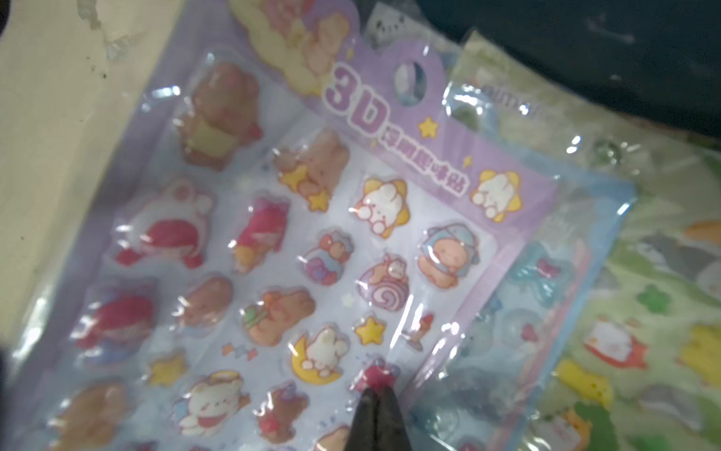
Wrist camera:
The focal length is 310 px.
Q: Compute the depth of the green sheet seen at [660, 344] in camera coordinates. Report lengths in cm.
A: About 7.9 centimeters from the camera.
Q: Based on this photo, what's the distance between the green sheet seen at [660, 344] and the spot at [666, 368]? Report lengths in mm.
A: Estimated: 6 millimeters.
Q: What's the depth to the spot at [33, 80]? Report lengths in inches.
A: Roughly 7.7 inches.
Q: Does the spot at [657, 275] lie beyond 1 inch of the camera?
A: yes
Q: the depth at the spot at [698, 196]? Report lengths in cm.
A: Approximately 7.5 centimeters.
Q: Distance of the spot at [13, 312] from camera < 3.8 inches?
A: no
